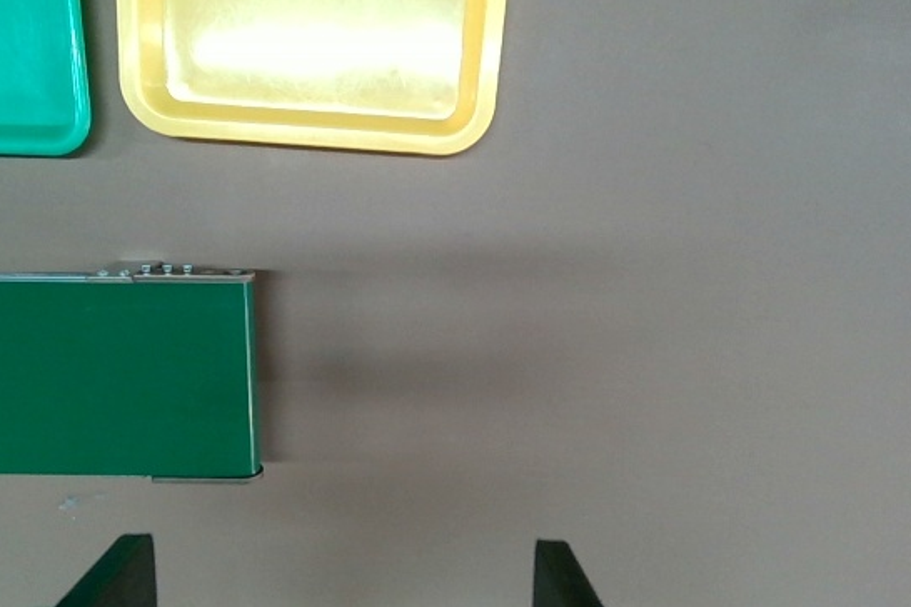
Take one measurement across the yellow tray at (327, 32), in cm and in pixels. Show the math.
Real size ≈ 26.4 cm
Edge pixels: (119, 35), (501, 35)
Apparent size = 501 − 119 = 382 px
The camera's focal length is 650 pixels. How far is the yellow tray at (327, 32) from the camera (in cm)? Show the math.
Distance = focal length × real size / apparent size = 650 × 26.4 / 382 = 44.9 cm
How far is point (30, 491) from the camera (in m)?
0.565
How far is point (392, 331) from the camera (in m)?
0.528
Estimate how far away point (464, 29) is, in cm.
46.4
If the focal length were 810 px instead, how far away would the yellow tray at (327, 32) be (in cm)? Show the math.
Distance = focal length × real size / apparent size = 810 × 26.4 / 382 = 56.0 cm
